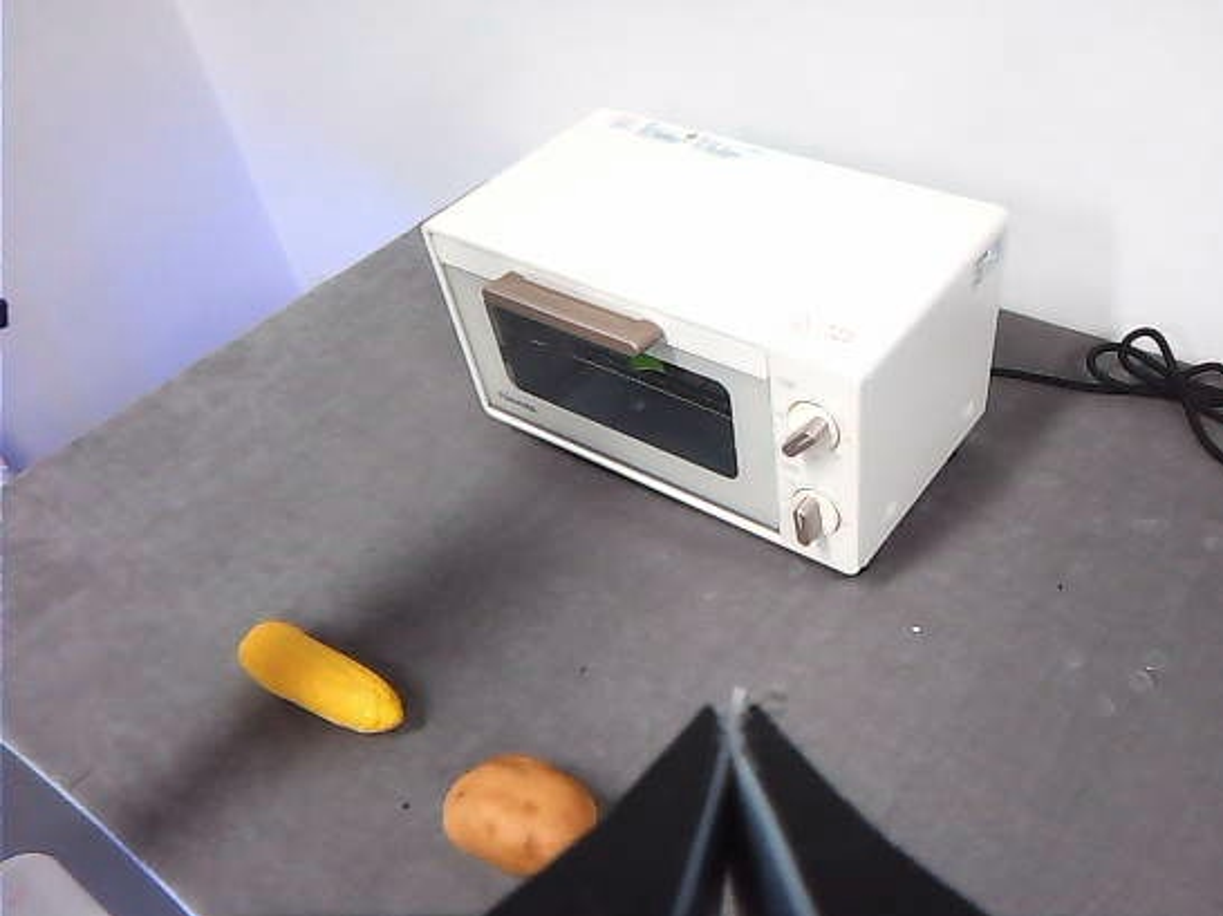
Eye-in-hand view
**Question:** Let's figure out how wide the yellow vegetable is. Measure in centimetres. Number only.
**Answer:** 4.4

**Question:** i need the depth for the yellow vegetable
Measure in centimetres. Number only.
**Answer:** 66.0

